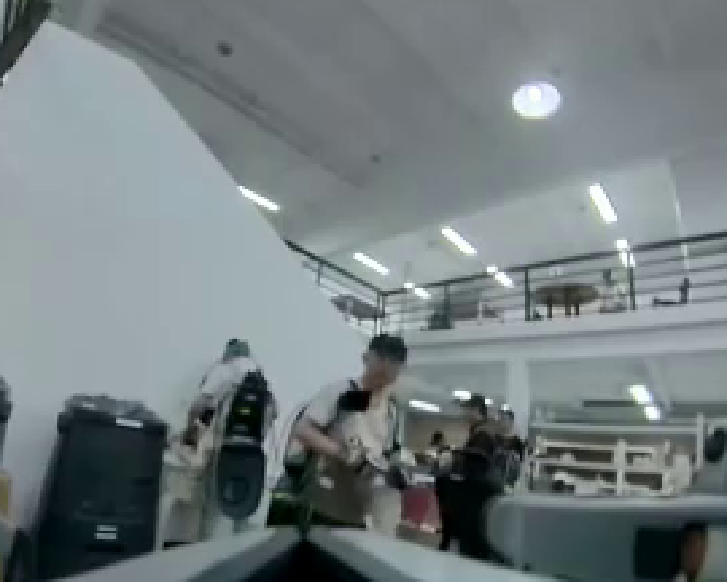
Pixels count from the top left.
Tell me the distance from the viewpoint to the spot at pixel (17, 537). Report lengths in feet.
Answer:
~2.7 feet
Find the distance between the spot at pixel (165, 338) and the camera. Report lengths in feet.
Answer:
~9.0 feet
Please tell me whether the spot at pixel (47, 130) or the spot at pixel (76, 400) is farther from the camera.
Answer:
The spot at pixel (47, 130)
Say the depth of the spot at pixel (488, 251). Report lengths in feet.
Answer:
~31.1 feet
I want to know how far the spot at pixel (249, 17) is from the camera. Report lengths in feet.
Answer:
~16.4 feet
